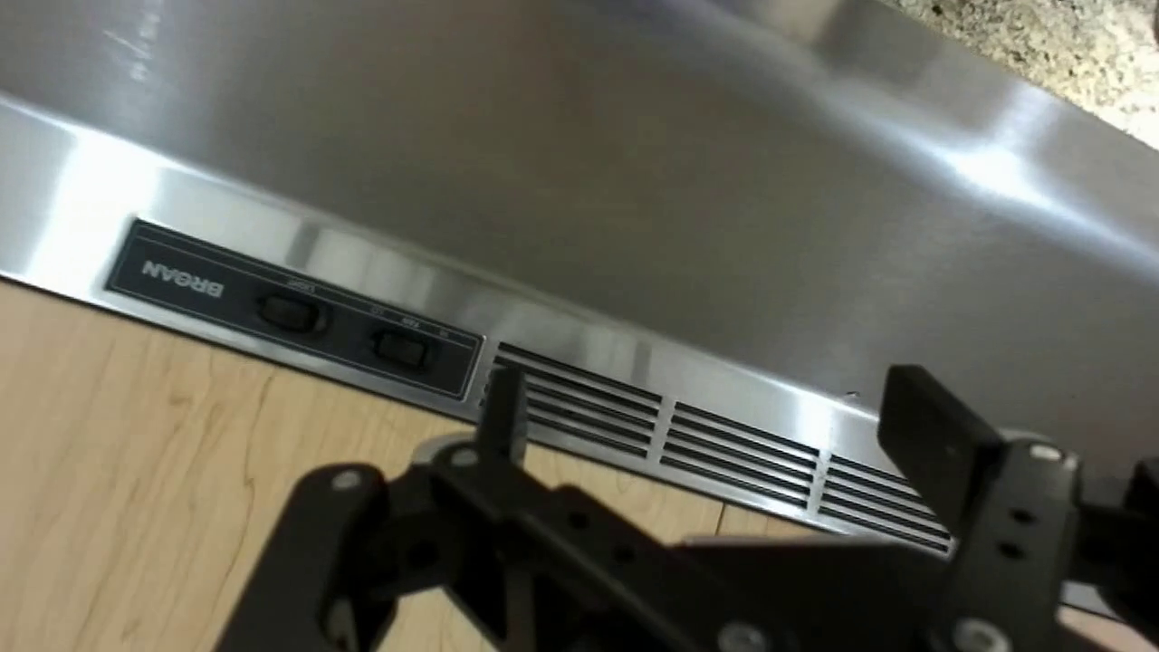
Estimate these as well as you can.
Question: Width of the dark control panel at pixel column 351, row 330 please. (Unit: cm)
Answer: 3.1 cm

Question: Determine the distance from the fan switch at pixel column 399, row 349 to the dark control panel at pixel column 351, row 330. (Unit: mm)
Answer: 22 mm

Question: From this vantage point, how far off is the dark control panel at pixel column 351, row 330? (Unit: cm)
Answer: 28.4 cm

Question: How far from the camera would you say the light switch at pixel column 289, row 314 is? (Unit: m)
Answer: 0.276 m

